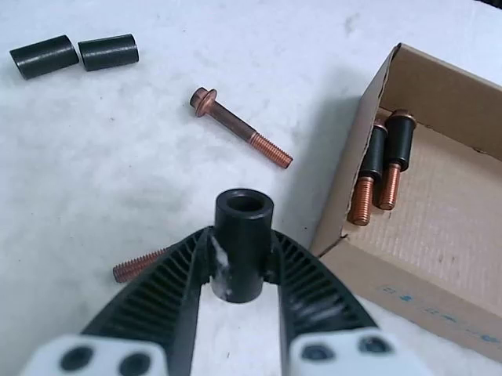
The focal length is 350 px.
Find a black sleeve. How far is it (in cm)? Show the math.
Pixel: (244, 244)
Edges: (238, 302), (243, 189)
Apparent span = √((243 − 238)² + (302 − 189)²) = 113 px
Real span ≈ 4.2 cm
Distance from the camera = focal length × real span ÷ apparent span = 350 × 4.2 ÷ 113 = 13.0 cm
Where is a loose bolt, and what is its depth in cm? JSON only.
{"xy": [233, 121], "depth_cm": 22.5}
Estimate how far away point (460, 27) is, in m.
0.338
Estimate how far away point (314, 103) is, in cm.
25.8
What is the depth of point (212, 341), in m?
0.173
